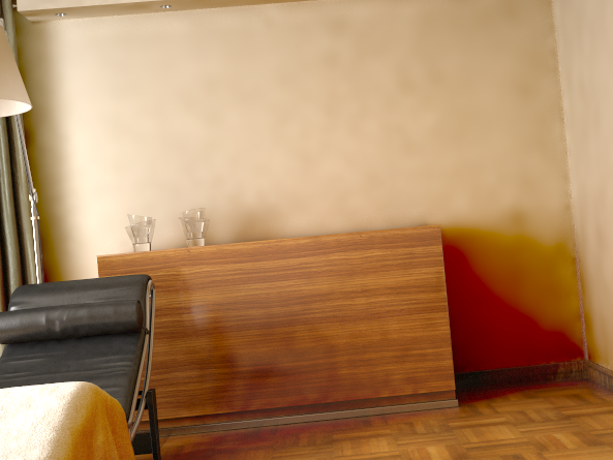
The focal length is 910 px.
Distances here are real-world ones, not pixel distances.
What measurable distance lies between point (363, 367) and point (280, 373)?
1.32 feet

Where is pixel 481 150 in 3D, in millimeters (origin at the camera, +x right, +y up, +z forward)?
(947, 432, 4895)

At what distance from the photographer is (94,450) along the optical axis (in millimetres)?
2739

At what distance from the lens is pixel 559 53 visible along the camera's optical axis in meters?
4.86

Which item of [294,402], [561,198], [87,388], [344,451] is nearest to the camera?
[87,388]

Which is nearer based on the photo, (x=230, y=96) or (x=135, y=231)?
(x=135, y=231)

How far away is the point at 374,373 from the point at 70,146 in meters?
2.01

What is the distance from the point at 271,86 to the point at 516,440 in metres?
2.30

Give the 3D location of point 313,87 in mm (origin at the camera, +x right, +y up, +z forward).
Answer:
(40, 768, 4909)

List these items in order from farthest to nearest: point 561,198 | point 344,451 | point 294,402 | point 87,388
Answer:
1. point 561,198
2. point 294,402
3. point 344,451
4. point 87,388

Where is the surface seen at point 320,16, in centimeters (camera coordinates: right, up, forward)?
(8, 116, 491)

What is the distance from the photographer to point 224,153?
4.91 meters

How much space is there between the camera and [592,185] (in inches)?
177

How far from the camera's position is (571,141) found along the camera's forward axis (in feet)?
15.7

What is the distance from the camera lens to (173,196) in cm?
492

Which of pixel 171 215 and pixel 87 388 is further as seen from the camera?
pixel 171 215

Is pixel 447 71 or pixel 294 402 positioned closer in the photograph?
pixel 294 402

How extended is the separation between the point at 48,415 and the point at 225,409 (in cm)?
191

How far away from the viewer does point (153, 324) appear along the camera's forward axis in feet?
13.0

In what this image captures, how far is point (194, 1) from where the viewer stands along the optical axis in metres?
4.76

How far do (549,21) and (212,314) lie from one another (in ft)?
7.87

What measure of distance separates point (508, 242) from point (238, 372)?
161 centimetres

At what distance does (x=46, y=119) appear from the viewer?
4.93 metres
